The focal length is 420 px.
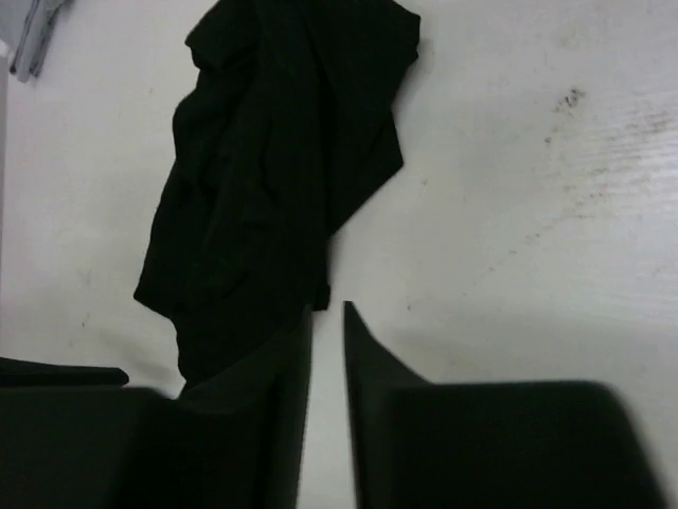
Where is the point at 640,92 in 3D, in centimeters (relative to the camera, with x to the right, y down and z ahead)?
(11.4, -6.3, 15.6)

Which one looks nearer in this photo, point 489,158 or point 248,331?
point 489,158

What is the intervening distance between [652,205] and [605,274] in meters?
0.03

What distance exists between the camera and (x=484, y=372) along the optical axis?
7.45 inches

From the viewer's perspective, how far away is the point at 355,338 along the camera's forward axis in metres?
0.11

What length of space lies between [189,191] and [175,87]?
9.5cm

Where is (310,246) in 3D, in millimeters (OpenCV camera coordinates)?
(-16, -6, 230)

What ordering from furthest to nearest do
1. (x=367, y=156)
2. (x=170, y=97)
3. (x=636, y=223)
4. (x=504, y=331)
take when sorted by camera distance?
1. (x=170, y=97)
2. (x=367, y=156)
3. (x=504, y=331)
4. (x=636, y=223)

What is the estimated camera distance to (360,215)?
0.23m

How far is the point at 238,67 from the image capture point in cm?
25.9

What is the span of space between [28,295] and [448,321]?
0.56 meters

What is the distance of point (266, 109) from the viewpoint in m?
0.24

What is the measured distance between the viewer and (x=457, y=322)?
0.647 feet

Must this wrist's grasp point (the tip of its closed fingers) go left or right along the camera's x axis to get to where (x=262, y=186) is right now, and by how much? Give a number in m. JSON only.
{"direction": "left", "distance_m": 0.041}

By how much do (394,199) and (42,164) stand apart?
49.8cm

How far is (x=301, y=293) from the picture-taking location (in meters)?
0.23

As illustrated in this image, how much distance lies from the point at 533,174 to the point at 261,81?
161 millimetres

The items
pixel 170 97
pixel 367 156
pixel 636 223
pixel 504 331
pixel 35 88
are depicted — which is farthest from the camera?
pixel 35 88

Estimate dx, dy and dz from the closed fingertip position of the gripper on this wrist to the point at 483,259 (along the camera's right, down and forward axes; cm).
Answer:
(7.0, -1.9, 4.1)

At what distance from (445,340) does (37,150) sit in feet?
1.85

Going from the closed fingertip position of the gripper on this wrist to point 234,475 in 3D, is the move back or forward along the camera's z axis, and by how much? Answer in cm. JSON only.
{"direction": "back", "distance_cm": 9.3}

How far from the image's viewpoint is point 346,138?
22.9cm

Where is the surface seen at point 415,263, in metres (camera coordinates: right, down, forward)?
(0.038, 0.003, 0.210)

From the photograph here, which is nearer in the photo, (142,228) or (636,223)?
(636,223)

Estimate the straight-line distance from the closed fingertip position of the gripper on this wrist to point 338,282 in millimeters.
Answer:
89

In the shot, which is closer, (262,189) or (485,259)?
(485,259)

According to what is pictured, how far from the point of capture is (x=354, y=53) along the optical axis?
22.2cm
